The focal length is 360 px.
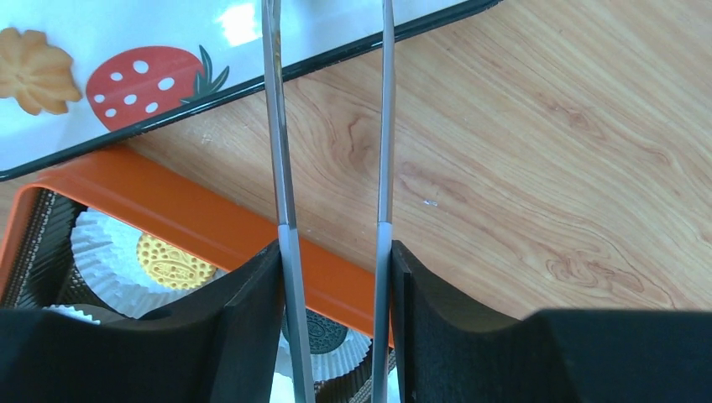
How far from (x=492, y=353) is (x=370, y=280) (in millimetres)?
198

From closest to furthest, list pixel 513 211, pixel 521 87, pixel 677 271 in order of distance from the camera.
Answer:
pixel 521 87 → pixel 513 211 → pixel 677 271

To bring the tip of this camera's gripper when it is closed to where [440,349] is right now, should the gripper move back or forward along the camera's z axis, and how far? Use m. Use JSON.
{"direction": "back", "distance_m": 0.088}

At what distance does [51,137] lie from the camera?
200 mm

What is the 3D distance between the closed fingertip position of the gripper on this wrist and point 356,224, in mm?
87

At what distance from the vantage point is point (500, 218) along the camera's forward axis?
23.8 cm

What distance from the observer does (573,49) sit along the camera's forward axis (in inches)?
7.83

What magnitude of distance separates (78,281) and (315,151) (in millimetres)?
181

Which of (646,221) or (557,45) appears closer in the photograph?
(557,45)

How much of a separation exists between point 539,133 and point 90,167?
249 millimetres

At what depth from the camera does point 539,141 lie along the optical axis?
0.219m

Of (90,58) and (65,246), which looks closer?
(90,58)

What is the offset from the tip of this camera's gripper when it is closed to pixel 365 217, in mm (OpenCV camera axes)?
(14, -8, 85)

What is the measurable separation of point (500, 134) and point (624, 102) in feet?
0.243

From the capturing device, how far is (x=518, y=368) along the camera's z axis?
0.040 meters

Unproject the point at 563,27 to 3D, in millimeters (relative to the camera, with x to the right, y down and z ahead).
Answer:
(115, -93, 195)

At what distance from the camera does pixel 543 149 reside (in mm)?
221

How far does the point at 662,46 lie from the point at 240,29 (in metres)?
0.232

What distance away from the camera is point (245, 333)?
0.089 metres

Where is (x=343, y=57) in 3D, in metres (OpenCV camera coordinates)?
(-0.004, -0.072, 0.183)

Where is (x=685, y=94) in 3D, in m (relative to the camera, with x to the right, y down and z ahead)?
(0.196, -0.062, 0.211)

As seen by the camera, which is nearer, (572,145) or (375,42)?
(375,42)

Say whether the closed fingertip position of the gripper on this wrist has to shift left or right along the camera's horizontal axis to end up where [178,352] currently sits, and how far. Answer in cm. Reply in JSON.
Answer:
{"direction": "left", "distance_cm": 2.1}

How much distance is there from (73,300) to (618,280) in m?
0.381

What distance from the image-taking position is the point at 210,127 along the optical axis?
0.685 feet

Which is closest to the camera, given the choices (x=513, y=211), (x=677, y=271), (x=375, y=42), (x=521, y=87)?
(x=375, y=42)

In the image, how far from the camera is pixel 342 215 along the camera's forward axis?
23.3cm
